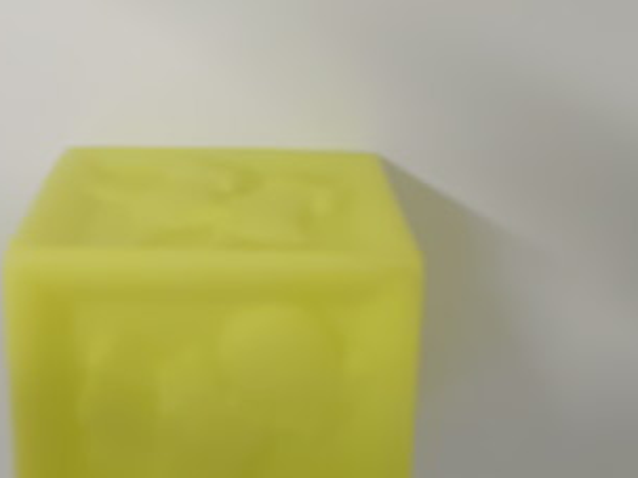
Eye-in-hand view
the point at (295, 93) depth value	18.0 cm
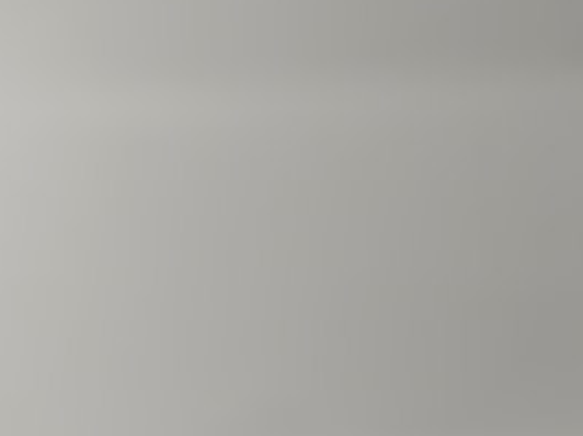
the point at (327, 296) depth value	44.6 cm
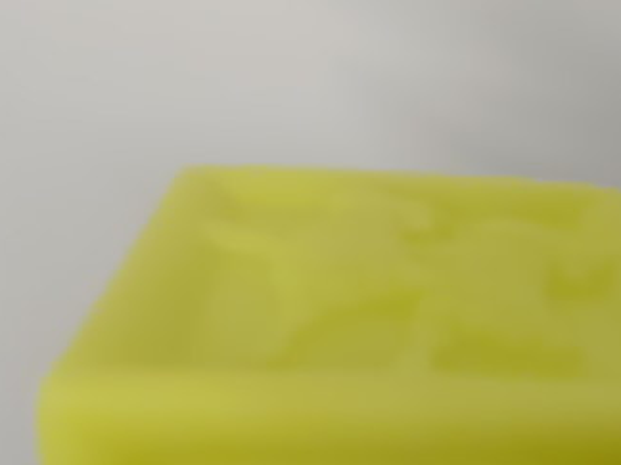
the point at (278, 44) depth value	22.7 cm
